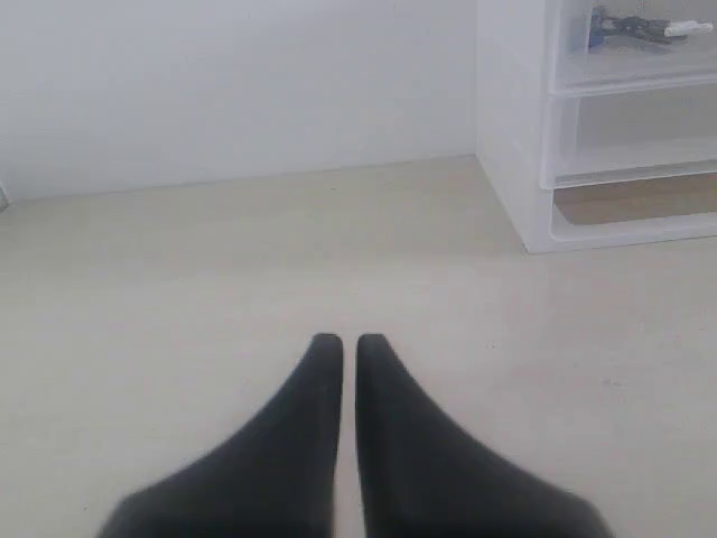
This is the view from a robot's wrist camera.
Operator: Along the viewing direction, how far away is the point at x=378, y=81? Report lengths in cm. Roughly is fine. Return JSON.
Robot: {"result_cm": 60}
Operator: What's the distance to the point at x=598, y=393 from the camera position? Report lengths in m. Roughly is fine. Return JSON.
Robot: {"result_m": 0.34}
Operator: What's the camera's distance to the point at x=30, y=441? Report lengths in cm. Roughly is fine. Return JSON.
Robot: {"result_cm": 36}
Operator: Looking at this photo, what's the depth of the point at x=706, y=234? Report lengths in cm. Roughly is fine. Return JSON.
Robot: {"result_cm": 47}
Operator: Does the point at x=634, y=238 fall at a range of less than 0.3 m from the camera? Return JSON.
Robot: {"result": false}
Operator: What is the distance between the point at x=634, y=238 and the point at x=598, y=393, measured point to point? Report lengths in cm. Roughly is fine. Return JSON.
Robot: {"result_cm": 18}
